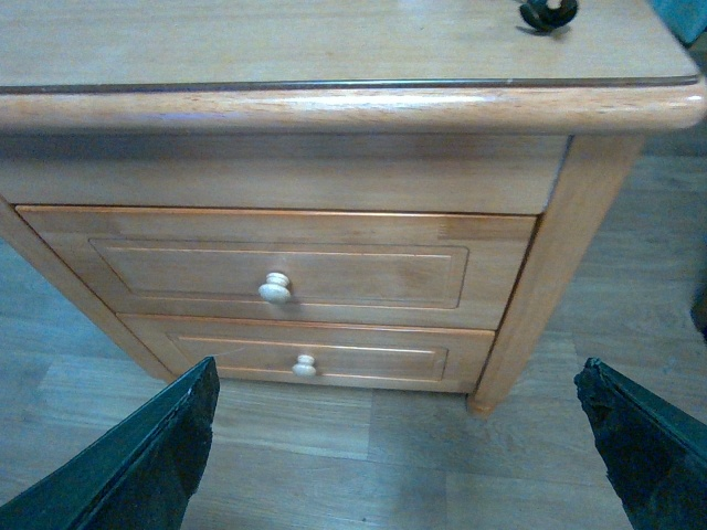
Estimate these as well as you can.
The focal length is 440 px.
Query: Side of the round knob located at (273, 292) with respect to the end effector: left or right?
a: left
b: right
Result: a: left
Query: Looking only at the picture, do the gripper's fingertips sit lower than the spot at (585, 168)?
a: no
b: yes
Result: b: yes
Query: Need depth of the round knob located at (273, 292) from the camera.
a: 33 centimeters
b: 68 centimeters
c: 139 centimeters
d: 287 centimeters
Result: a: 33 centimeters
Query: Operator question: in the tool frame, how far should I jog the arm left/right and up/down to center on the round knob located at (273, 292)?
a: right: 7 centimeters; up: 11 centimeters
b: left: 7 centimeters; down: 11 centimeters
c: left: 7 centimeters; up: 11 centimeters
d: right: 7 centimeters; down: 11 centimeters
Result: b: left: 7 centimeters; down: 11 centimeters
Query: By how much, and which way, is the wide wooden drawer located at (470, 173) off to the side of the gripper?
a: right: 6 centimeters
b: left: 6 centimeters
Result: a: right: 6 centimeters
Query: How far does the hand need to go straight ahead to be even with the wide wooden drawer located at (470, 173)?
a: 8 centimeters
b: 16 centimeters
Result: b: 16 centimeters
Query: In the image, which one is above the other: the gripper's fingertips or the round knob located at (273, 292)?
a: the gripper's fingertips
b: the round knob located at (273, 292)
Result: b: the round knob located at (273, 292)
